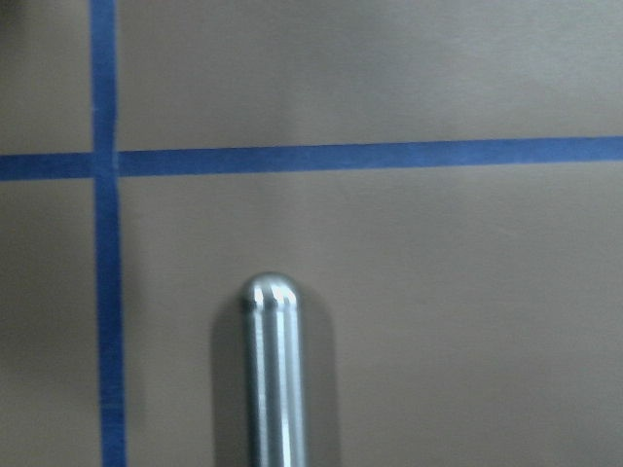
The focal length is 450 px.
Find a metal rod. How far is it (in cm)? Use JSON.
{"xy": [277, 445], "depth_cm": 15.7}
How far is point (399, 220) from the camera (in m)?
0.174
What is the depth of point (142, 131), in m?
0.171
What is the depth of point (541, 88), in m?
0.174
